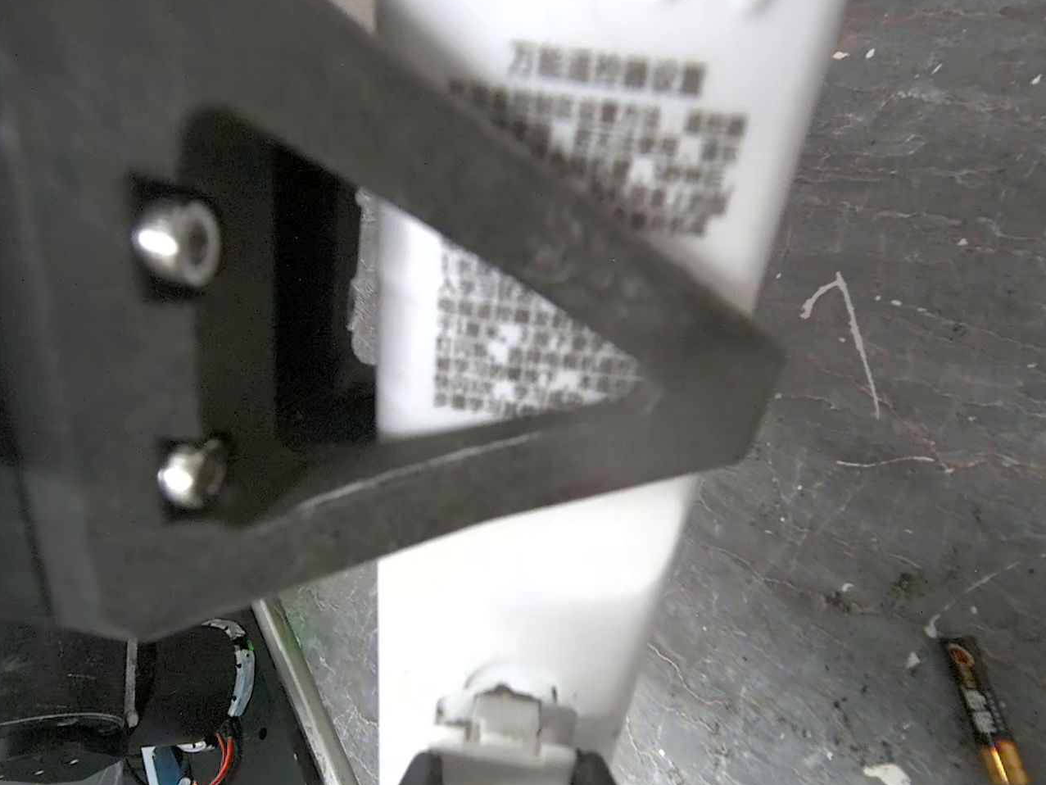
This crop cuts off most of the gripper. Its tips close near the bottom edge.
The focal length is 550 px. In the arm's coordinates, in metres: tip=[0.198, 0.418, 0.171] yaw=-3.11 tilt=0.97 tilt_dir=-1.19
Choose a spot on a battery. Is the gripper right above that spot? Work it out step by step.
Battery: at (993, 735)
Where the gripper would land: (509, 775)
Offset right in the image ≈ 0.102 m
Offset up in the image ≈ 0.004 m
Image right, in the arm's axes = (cos(yaw), sin(yaw)) = (cos(-3.11), sin(-3.11)) = (-1.000, -0.032)
Image up, in the arm's axes = (-sin(yaw), cos(yaw)) = (0.032, -1.000)
Move = offset right · image right + offset up · image up = 0.102 · (-1.000, -0.032) + 0.004 · (0.032, -1.000) = (-0.102, -0.007) m
Goal = tip + move = (0.198, 0.418) + (-0.102, -0.007) = (0.096, 0.411) m
Distance to move = √((-0.102)² + (-0.007)²) = 0.102 m
Lined up (within 0.02 m)? 0.102 ≥ 0.02, so no
